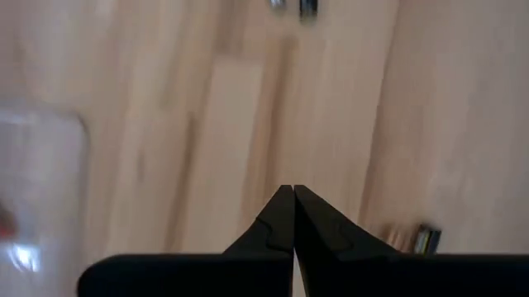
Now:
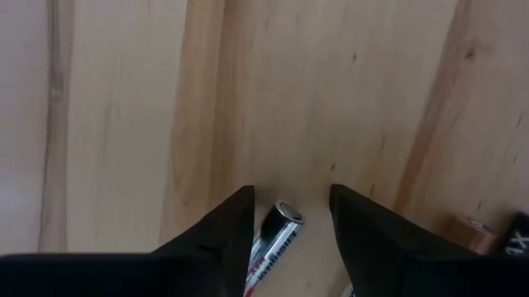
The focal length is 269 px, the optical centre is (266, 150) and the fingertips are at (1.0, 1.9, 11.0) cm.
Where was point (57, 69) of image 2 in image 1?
[190, 153]
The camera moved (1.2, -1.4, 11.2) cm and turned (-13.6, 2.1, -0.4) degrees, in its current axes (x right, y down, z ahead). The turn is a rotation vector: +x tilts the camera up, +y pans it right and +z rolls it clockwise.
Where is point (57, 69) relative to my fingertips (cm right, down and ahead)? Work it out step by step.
Match in image 1: (190, 153)
Lens distortion: small
With the camera's turn undone = (190, 153) rotated by (13.6, -2.1, 0.4) degrees = (177, 87)
Parallax in x = 177 - 57 = 120 px
Pixels from centre = 177 - 266 = -89 px
Depth = (focal length * move right - pixels from centre * move ahead) / parallax = (269 * 1.2 - (-89) * 11.2) / 120 = (322.8 - (-996.8)) / 120 = 1319.6 / 120 = 11.0 cm
Right of the camera: about -8.7 cm
Down from the camera: about -3.4 cm
From the fingertips = (right, down, depth) - fingertips = (-8.7, -3.4, 11.0) - (1.0, 1.9, 11.0) = (-9.7, -5.3, 0.0) cm
Would the fingertips close on that exact spot? no
